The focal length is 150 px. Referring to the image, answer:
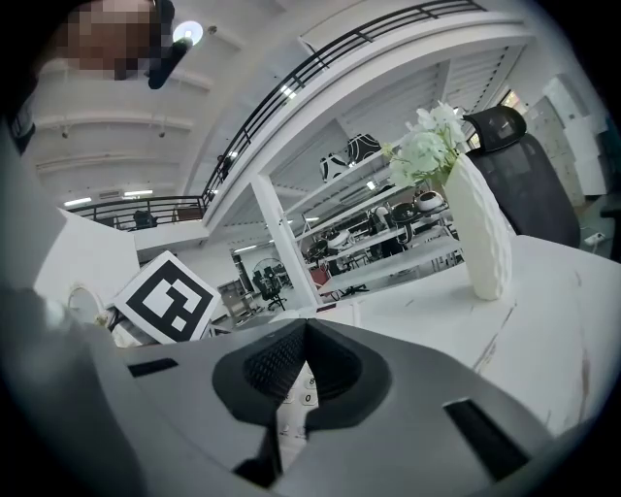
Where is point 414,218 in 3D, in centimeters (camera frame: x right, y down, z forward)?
(106.1, -27.4, 126.4)

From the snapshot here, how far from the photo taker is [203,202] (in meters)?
3.55

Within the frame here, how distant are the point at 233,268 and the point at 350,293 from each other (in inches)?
158.05

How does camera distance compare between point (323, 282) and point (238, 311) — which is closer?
point (323, 282)

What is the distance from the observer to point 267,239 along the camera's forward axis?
5.94 meters

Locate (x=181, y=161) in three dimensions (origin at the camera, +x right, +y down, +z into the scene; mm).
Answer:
(-4832, -3235, 4065)

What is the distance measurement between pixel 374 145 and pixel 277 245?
1829mm

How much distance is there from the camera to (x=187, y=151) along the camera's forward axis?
3.66 m

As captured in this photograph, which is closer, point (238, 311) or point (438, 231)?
point (438, 231)

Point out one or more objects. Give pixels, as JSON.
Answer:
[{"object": "keypad", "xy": [299, 390]}]

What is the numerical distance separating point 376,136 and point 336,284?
9.764ft

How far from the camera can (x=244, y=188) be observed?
2.32 m

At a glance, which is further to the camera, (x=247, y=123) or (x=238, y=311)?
(x=238, y=311)

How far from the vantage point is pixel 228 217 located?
10.228 ft

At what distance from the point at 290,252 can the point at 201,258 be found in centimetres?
375.3

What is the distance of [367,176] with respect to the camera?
6.179ft

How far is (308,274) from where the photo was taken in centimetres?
211.5

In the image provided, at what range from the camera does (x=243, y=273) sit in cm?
510.3
